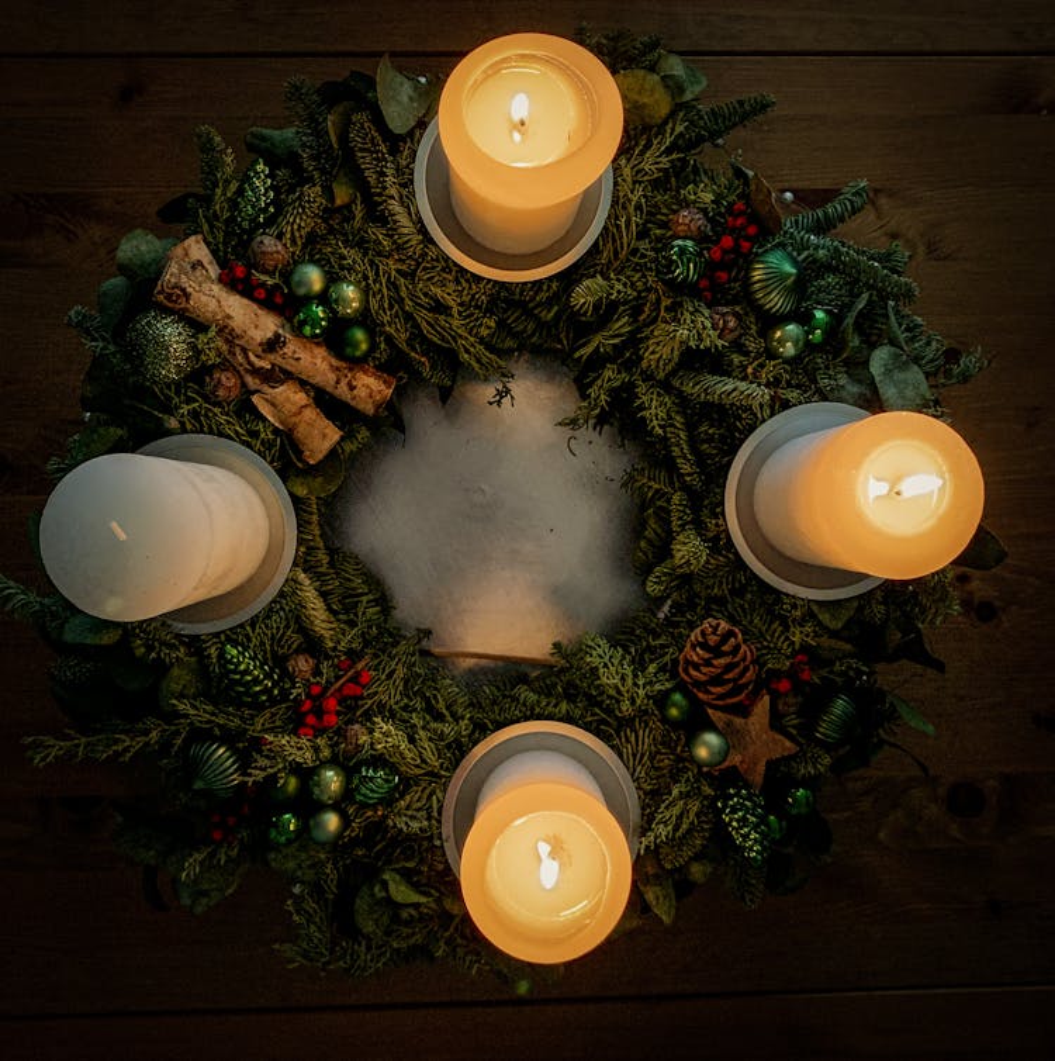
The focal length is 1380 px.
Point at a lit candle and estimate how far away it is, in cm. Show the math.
Position in the image: (872, 497)
Opposite edges: (754, 503), (982, 488)
Apparent size = sqrt((982 - 754)**2 + (503 - 488)**2) = 228 px
Actual size ~ 10.0 cm
Depth = focal length * actual size / apparent size = 1380 * 10.0 / 228 = 60.5 cm
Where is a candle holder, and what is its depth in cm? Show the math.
Position in the image: (749, 521)
Opposite edges: (778, 413), (795, 595)
Apparent size = sqrt((795 - 778)**2 + (595 - 413)**2) = 183 px
Actual size ~ 9.0 cm
Depth = focal length * actual size / apparent size = 1380 * 9.0 / 183 = 67.9 cm
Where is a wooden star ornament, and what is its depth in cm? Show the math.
Position in the image: (751, 740)
Opposite edges: (736, 715), (761, 785)
Apparent size = sqrt((761 - 736)**2 + (785 - 715)**2) = 74 px
Actual size ~ 3.6 cm
Depth = focal length * actual size / apparent size = 1380 * 3.6 / 74 = 67.1 cm
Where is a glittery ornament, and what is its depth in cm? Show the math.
Position in the image: (163, 345)
Opposite edges: (137, 317), (189, 373)
Apparent size = sqrt((189 - 137)**2 + (373 - 317)**2) = 76 px
Actual size ~ 3.6 cm
Depth = focal length * actual size / apparent size = 1380 * 3.6 / 76 = 65.4 cm
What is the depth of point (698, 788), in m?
0.67
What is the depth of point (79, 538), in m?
0.56
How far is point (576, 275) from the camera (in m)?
0.68
